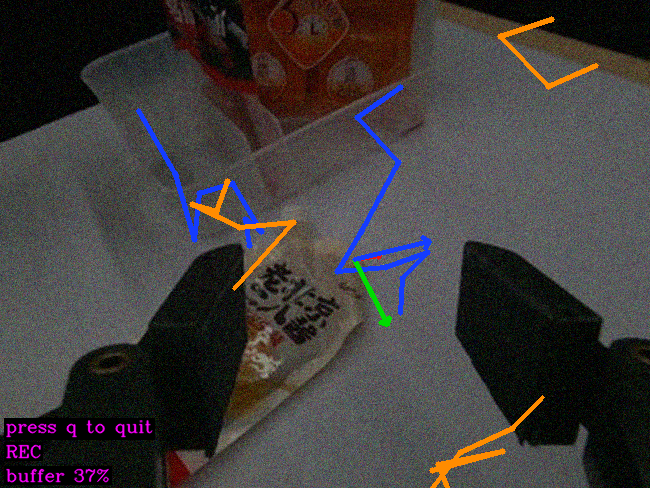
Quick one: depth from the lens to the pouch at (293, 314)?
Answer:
23.8 centimeters.
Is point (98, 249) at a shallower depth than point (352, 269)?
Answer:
No.
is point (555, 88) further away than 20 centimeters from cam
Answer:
Yes.
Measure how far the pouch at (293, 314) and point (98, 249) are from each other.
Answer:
16.9 centimeters.
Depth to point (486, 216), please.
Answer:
28.3 centimeters.
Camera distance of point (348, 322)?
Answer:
22.8 centimeters.
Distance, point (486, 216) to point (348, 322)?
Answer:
12.1 centimeters.
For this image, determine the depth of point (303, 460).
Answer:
19.7 centimeters.
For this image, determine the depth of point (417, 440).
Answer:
19.6 centimeters.
